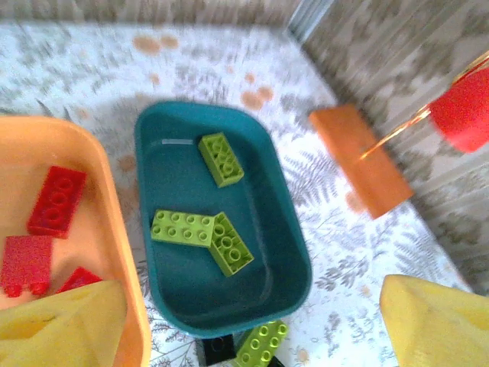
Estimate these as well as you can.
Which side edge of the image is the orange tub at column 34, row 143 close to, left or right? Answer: Left.
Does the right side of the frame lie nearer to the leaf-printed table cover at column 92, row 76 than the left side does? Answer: No.
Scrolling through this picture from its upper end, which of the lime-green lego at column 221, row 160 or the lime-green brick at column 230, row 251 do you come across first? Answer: The lime-green lego.
